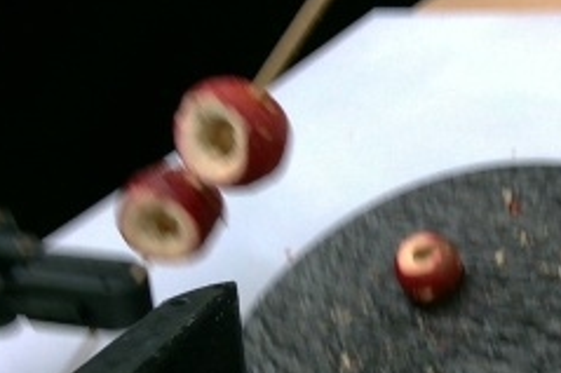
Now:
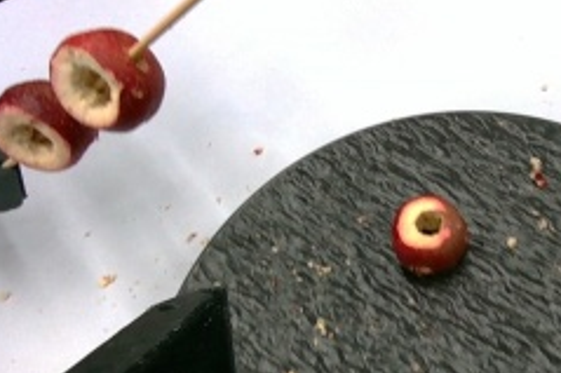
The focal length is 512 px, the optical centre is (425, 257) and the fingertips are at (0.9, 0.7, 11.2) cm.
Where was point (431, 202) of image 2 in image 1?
[423, 236]
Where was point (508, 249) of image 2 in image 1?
[497, 268]
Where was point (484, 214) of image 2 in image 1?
[473, 245]
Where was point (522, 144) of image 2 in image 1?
[495, 186]
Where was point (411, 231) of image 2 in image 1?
[409, 261]
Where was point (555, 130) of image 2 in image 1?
[519, 170]
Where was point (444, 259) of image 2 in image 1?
[441, 282]
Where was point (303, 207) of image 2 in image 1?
[323, 274]
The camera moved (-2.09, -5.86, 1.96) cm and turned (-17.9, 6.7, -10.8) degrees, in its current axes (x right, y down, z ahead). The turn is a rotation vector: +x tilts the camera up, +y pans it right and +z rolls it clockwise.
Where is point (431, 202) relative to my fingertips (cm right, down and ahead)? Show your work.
Same point in image 1: (423, 236)
Lens distortion: small
Corrected for the turn = (423, 236) rotated by (17.9, -6.7, 10.8) degrees = (381, 62)
Parallax in y = 62 - 202 = -140 px
Pixels from centre = 62 - 257 = -195 px
Depth = (focal length * move down - pixels from centre * move ahead) / parallax = (512 * (-5.86) - (-195) * 1.96) / (-140) = (-3000.32 - (-382.2)) / (-140) = -2618.12 / (-140) = 18.7 cm
Right of the camera = (x - centre x) * depth / focal length = (431 - 425) * 18.7 / 512 = 0.2 cm
Down from the camera = (y - centre y) * depth / focal length = (202 - 257) * 18.7 / 512 = -2.0 cm
From the fingertips = (right, down, depth) - fingertips = (0.2, -2.0, 18.7) - (0.9, 0.7, 11.2) = (-0.7, -2.7, 7.5) cm
Would the fingertips close on that exact spot? no
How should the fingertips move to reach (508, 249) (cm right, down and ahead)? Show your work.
Same point in image 1: (497, 268)
Lens distortion: small
Corrected for the turn = (497, 268) rotated by (17.9, -6.7, 10.8) degrees = (450, 113)
Parallax in y = 113 - 249 = -136 px
Pixels from centre = 113 - 257 = -144 px
Depth = (focal length * move down - pixels from centre * move ahead) / parallax = (512 * (-5.86) - (-144) * 1.96) / (-136) = (-3000.32 - (-282.24)) / (-136) = -2718.08 / (-136) = 20.0 cm
Right of the camera = (x - centre x) * depth / focal length = (508 - 425) * 20.0 / 512 = 3.2 cm
Down from the camera = (y - centre y) * depth / focal length = (249 - 257) * 20.0 / 512 = -0.3 cm
From the fingertips = (right, down, depth) - fingertips = (3.2, -0.3, 20.0) - (0.9, 0.7, 11.2) = (2.3, -1.0, 8.8) cm
Would the fingertips close on that exact spot? no
